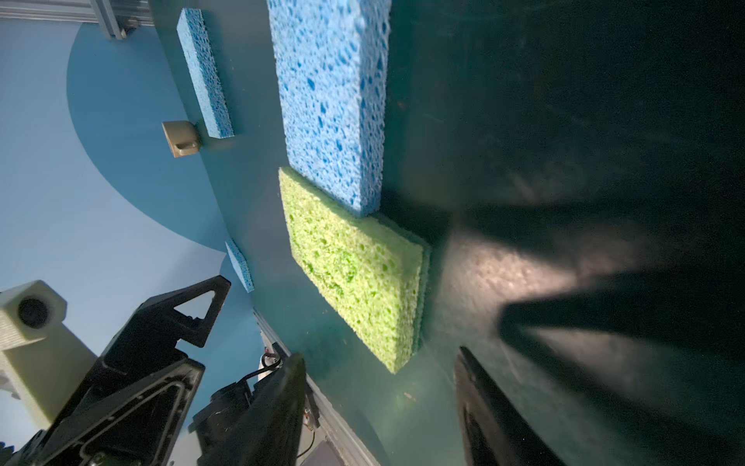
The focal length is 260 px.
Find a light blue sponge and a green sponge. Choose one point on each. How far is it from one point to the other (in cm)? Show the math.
Light blue sponge: at (239, 263), depth ≈ 56.1 cm
Green sponge: at (358, 258), depth ≈ 12.2 cm
Gap across the image ≈ 29.6 cm
Depth gap = 56.1 − 12.2 = 43.9 cm
Straight-line distance = √(gap across the image² + depth gap²) = √(29.6² + 43.9²) = 52.9 cm
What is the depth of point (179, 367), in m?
0.163
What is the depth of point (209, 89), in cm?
29.6
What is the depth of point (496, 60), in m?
0.071
